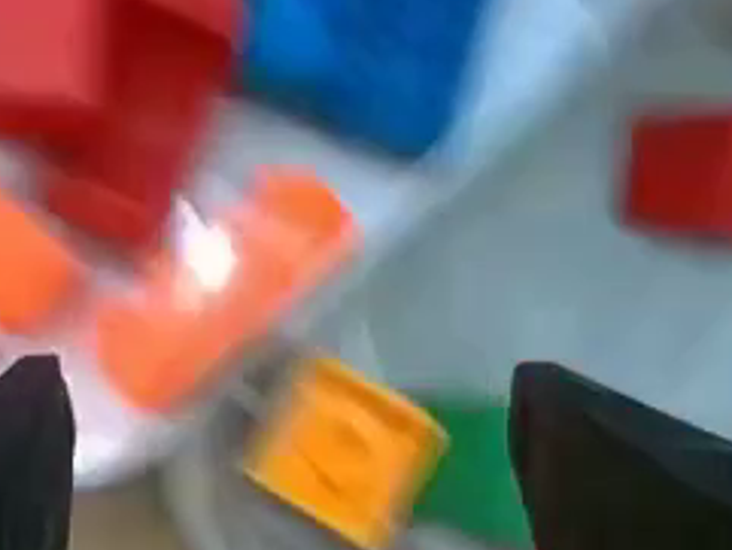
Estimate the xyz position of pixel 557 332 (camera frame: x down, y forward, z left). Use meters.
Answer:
(0.014, 0.258, -0.046)

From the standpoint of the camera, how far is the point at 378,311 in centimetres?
25.2

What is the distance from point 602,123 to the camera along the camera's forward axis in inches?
10.58

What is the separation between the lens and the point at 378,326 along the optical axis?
25.2 cm

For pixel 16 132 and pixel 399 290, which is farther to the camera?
pixel 399 290

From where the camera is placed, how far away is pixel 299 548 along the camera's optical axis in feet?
0.792

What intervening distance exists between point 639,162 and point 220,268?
0.385ft

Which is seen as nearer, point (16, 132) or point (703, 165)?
point (16, 132)

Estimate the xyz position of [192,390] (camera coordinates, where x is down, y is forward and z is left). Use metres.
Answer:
(0.025, 0.208, 0.037)

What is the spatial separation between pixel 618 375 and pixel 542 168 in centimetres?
5.5

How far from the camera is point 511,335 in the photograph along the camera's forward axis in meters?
0.256

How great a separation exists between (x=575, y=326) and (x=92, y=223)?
12.3 cm

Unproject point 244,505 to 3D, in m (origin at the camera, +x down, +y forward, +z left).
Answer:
(0.056, 0.242, 0.030)

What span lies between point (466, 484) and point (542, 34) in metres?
0.119

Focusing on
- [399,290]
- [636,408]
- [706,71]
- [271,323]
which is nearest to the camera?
[636,408]

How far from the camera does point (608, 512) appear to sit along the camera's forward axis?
0.090 meters

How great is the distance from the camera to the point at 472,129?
260 mm

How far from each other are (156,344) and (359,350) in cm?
5.9

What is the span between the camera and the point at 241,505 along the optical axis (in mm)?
242

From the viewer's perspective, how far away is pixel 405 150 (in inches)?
9.66

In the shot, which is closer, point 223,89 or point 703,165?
point 223,89

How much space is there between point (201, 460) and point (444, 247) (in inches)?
3.19

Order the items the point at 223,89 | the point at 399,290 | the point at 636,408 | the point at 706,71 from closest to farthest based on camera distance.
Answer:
the point at 636,408
the point at 223,89
the point at 399,290
the point at 706,71
